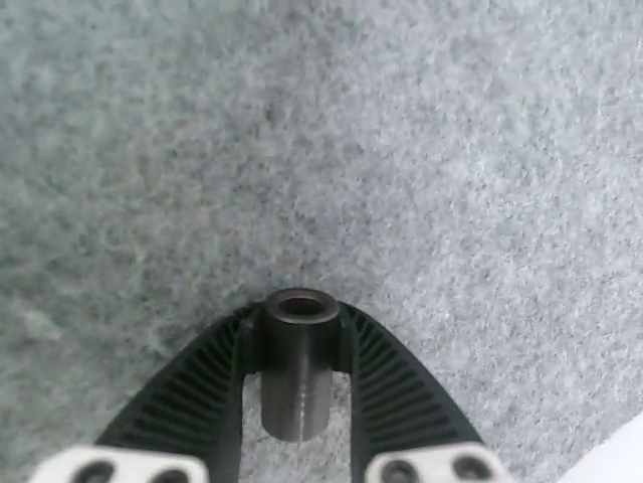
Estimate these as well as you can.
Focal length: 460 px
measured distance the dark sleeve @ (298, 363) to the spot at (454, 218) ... 3.4 in.
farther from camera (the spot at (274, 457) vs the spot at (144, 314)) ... The spot at (274, 457).
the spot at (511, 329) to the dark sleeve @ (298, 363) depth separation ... 3.0 in.
